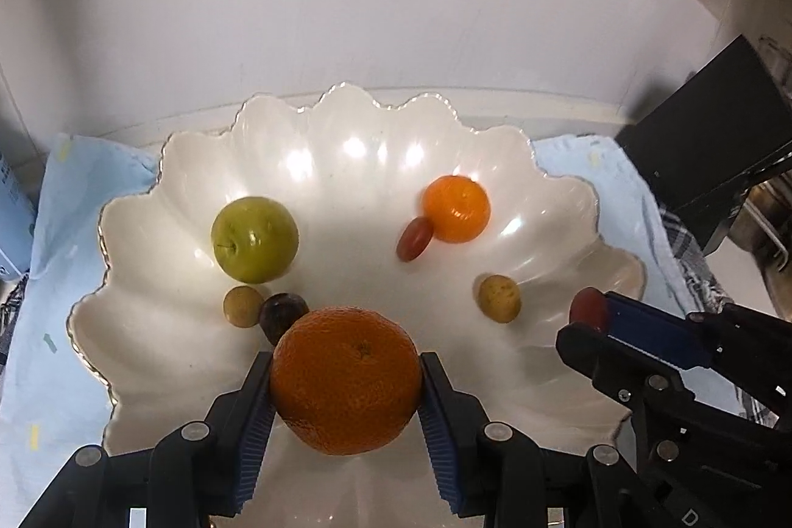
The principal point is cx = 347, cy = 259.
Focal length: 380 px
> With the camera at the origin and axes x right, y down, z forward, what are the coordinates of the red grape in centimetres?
(4.1, -1.7, 22.0)
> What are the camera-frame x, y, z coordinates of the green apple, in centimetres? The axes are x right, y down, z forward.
(-4.6, -1.4, 18.6)
